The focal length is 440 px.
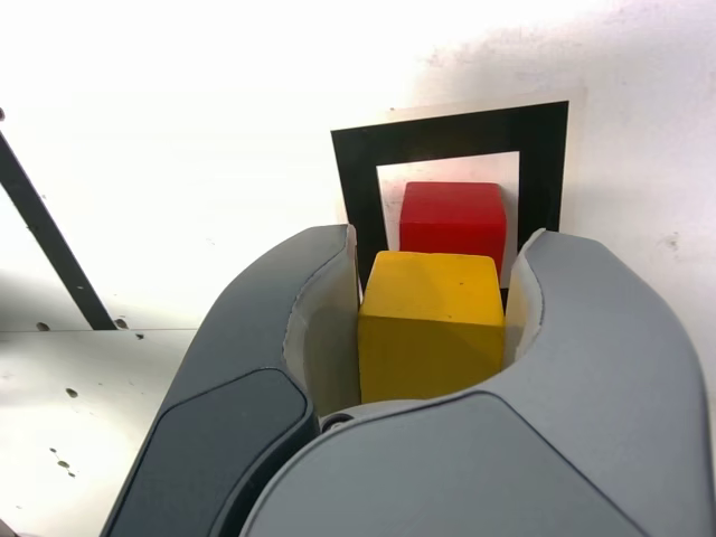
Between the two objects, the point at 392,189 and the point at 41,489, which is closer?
the point at 392,189

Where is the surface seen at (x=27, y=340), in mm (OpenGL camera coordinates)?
(-235, -51, -310)

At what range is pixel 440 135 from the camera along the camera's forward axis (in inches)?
7.31

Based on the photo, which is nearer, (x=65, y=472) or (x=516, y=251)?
(x=516, y=251)

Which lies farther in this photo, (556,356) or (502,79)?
(502,79)

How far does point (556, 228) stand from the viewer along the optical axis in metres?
0.199

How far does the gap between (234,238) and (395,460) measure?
0.635 feet

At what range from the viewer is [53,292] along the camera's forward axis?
27.8 centimetres

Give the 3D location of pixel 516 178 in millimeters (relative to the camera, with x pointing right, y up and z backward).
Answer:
(71, 40, -190)

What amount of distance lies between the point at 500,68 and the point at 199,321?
214mm

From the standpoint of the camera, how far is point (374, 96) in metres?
0.182

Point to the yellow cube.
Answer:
[433, 324]

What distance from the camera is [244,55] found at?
18.1 cm

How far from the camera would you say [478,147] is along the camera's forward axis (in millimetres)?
185

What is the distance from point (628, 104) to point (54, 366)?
15.27 inches

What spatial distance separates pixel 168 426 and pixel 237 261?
0.581ft

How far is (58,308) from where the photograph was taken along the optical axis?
11.24 inches

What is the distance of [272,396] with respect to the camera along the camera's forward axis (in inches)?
2.78
